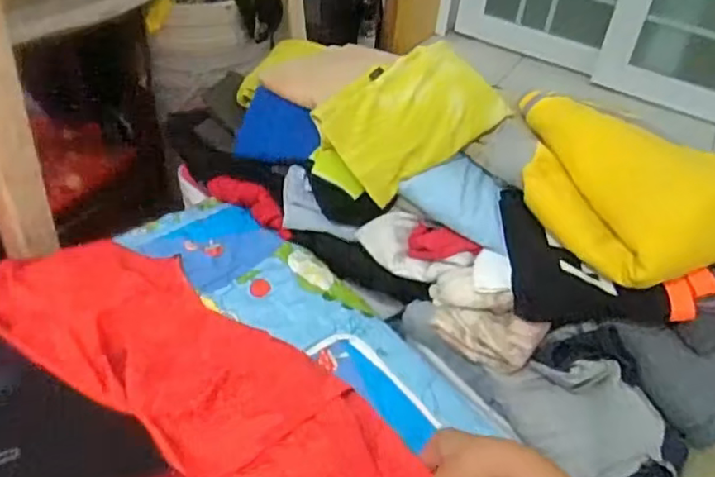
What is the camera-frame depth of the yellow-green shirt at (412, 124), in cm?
78.2
